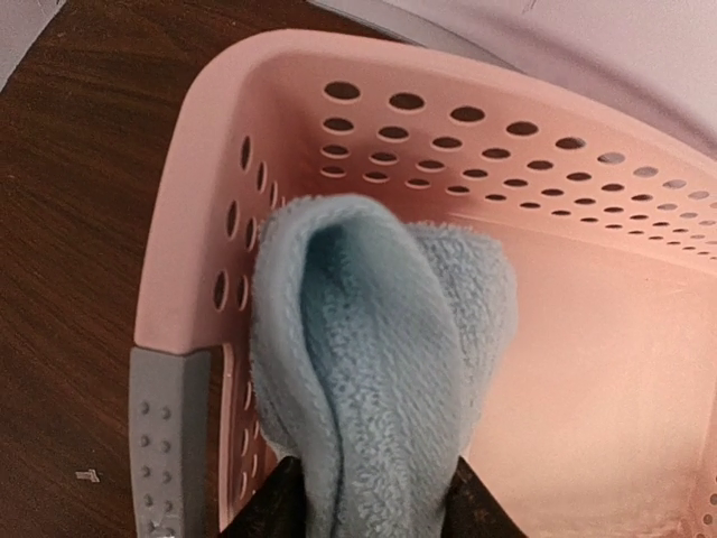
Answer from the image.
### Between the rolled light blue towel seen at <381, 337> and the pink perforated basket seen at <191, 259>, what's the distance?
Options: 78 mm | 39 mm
39 mm

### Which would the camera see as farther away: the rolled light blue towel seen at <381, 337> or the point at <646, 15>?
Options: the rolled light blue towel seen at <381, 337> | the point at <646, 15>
the point at <646, 15>

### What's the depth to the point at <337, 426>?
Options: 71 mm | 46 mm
71 mm

